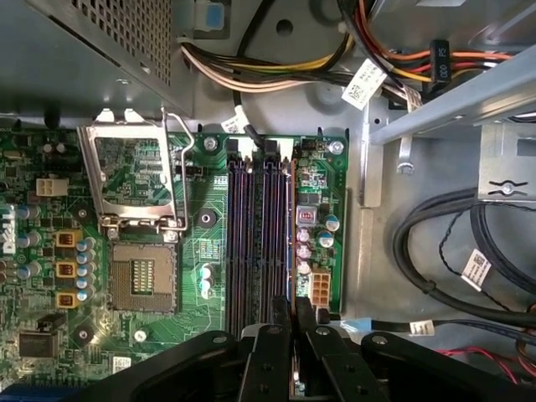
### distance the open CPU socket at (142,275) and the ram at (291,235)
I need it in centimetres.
Approx. 9.2 cm.

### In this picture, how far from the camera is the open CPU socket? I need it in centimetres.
Approx. 19.8 cm.

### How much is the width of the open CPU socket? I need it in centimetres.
Approx. 4.0 cm.

